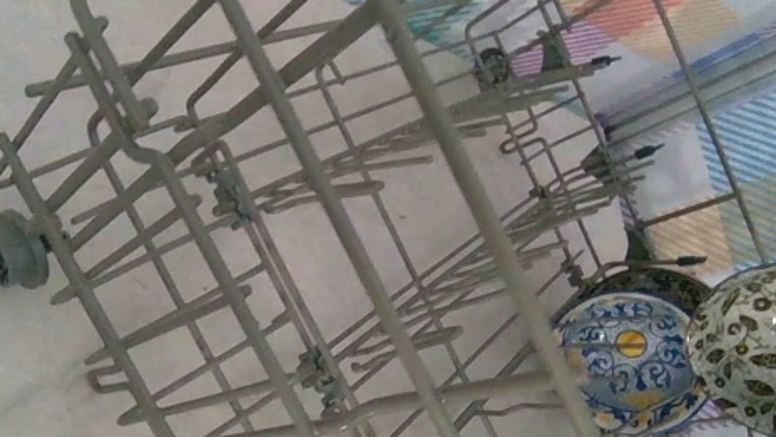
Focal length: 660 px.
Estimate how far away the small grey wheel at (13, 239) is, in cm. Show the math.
Actual span ≈ 3.3 cm
Edges: (13, 210), (13, 285)
Apparent span = 285 − 210 = 75 px
Distance from the camera = focal length × actual span ÷ apparent span = 660 × 3.3 ÷ 75 = 29.0 cm
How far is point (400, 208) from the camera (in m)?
0.501
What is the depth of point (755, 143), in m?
0.725
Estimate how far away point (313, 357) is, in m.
0.377
